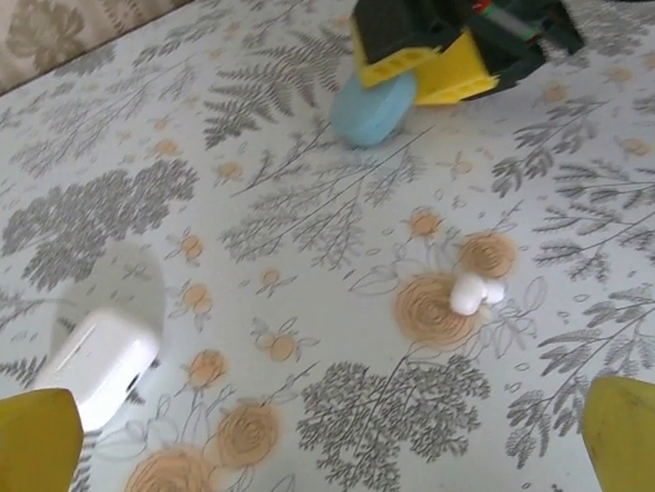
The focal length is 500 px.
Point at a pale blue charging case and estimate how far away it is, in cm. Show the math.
Pixel: (370, 111)
Edge pixels: (330, 112), (407, 108)
Size in pixels = sqrt((407 - 330)^2 + (112 - 108)^2) = 77 px
Real size: about 5.0 cm
Distance = focal length * real size / size in pixels = 500 * 5.0 / 77 = 32.5 cm
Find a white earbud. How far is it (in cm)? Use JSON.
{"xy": [471, 292], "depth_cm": 23.8}
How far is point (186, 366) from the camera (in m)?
0.25
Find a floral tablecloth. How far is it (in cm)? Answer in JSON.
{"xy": [290, 218], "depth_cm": 29.9}
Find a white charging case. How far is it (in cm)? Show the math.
Pixel: (103, 364)
Edge pixels: (67, 337), (132, 389)
Size in pixels = sqrt((132 - 67)^2 + (389 - 337)^2) = 83 px
Real size: about 4.2 cm
Distance = focal length * real size / size in pixels = 500 * 4.2 / 83 = 25.3 cm
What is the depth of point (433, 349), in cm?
23.6
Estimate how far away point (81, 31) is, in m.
0.46
